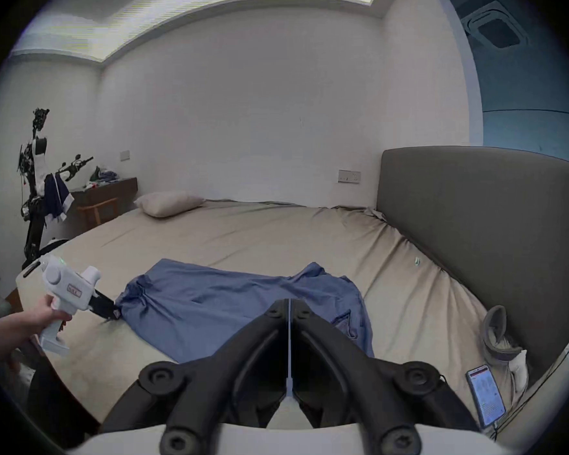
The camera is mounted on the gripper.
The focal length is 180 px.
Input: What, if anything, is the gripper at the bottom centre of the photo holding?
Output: The gripper at the bottom centre does not appear to be holding anything.
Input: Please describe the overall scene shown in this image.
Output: The photograph shows a bed with a beige cover, on which a blue garment is spread out in front of a black gripper. On the left, a hand holds a white handheld device with a dark tip near the garment, and a pillow lies farther back. A grey headboard, a phone with a lit screen and a grey strap-like item are visible on the right.
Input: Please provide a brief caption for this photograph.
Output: Robot gripper facing a garment on a bed
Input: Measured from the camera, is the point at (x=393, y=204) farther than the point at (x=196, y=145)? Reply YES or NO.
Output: NO
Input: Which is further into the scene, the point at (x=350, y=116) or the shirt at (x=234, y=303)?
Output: point at (x=350, y=116)
